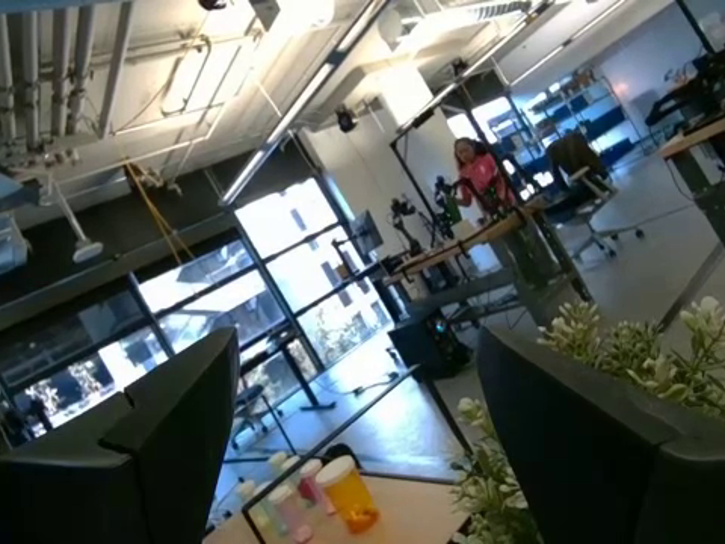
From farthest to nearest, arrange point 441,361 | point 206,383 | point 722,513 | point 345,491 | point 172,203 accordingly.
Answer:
point 172,203
point 441,361
point 345,491
point 206,383
point 722,513

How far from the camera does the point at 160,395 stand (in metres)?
0.071

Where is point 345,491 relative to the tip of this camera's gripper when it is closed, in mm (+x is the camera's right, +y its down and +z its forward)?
(-33, 355, 721)

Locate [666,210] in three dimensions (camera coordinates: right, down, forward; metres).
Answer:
(2.309, -0.466, 3.886)

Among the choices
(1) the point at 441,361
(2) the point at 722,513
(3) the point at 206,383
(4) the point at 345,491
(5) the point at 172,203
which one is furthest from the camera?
(5) the point at 172,203

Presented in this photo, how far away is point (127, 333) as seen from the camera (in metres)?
4.272

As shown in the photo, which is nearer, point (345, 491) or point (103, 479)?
point (103, 479)

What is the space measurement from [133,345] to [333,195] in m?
2.302

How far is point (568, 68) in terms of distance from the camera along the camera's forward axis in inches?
187.78

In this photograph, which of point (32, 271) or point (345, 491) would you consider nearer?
point (345, 491)

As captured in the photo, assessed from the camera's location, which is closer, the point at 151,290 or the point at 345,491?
the point at 345,491

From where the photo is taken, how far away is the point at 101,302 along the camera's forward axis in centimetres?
418.8

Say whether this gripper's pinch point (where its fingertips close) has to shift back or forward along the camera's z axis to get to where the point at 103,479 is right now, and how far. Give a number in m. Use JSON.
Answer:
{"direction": "back", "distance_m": 0.058}

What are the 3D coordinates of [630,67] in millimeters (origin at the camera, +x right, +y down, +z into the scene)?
(2483, -1903, 4718)

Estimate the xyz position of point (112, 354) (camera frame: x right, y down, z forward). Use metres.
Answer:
(-2.212, 0.728, 4.176)

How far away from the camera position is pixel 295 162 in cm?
481.3

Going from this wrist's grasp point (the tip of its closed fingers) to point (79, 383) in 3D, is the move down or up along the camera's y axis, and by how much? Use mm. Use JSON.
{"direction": "down", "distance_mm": 935}

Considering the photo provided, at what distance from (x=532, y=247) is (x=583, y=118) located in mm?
2365

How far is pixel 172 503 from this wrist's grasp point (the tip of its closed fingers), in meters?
0.052

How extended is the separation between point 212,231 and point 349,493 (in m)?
3.990

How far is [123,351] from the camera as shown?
13.890ft

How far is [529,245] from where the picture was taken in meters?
3.051

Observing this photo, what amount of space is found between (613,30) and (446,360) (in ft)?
11.488

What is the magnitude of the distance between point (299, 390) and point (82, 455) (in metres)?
4.600

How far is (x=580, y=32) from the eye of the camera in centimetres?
465.3

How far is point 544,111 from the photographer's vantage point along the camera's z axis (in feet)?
15.658

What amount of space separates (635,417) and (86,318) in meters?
4.760
